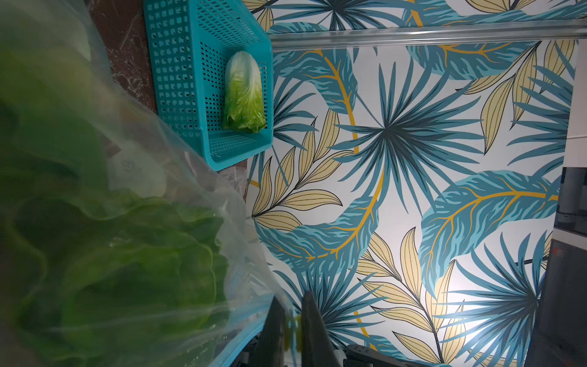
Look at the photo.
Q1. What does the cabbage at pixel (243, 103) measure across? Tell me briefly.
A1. The estimated width of the cabbage at pixel (243, 103) is 0.089 m.

